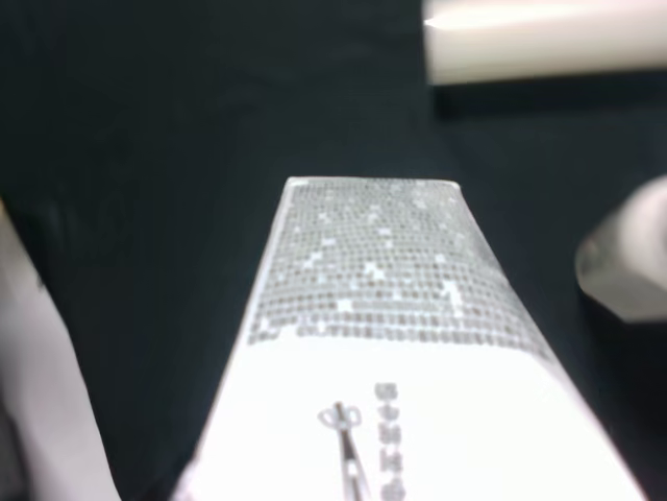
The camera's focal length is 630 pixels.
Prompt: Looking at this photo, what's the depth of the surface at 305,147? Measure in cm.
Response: 42.4 centimeters.

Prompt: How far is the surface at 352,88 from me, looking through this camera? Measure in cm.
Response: 42.6 centimeters.

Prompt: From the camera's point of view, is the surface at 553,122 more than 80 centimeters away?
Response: No.

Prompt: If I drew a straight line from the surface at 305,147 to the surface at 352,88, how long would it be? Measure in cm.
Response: 5.1 centimeters.

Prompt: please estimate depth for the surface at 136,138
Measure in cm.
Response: 44.2 centimeters.

